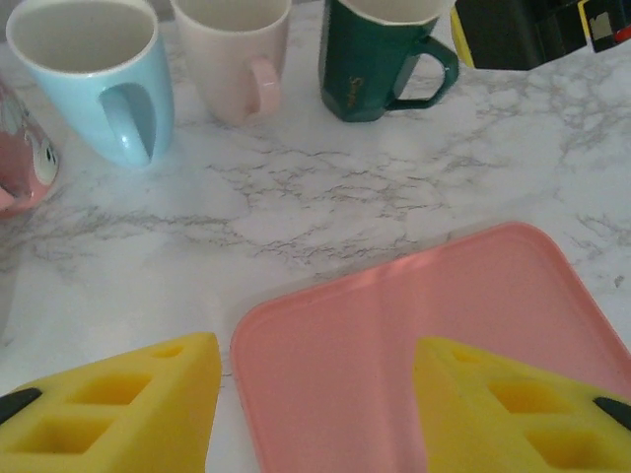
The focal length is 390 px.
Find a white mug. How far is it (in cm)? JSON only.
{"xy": [233, 38], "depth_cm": 24.5}
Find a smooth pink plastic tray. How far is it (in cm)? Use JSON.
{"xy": [322, 359], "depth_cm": 25.9}
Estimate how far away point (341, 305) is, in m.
0.28
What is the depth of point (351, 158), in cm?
34.0
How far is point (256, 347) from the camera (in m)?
0.26
